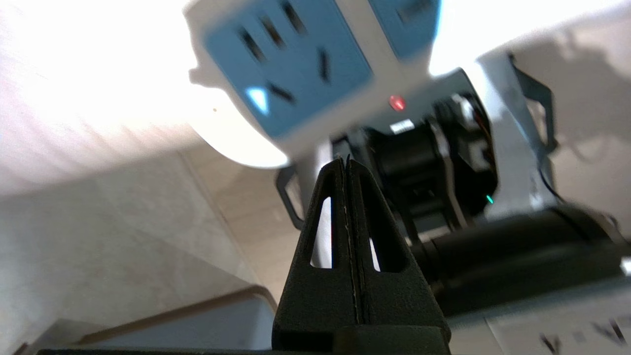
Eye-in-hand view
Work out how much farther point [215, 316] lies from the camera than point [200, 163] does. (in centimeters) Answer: approx. 14.2 cm
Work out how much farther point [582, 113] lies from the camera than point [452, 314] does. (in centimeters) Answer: approx. 58.4 cm
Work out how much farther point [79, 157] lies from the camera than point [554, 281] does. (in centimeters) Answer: approx. 72.5 cm
